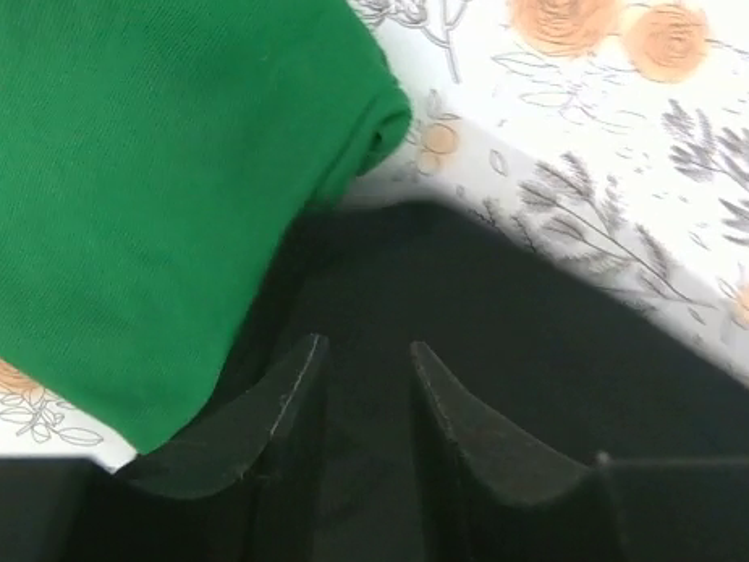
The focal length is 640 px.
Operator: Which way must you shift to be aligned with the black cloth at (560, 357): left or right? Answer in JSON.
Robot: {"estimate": "right"}
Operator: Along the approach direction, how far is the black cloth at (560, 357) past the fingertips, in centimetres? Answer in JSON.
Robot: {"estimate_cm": 5.0}
